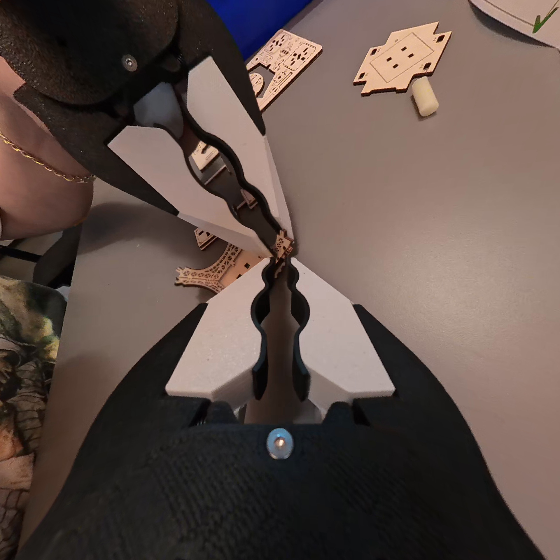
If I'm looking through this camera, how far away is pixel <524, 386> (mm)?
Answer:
Estimated at 96 millimetres.
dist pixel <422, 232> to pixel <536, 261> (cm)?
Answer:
approx 4.8 centimetres
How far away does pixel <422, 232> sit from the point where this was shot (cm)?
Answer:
The depth is 13.2 centimetres.
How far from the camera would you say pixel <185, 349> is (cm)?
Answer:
About 7.5 centimetres from the camera.
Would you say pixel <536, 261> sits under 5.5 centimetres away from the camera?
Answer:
no
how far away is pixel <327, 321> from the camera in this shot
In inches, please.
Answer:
Around 3.4 inches.
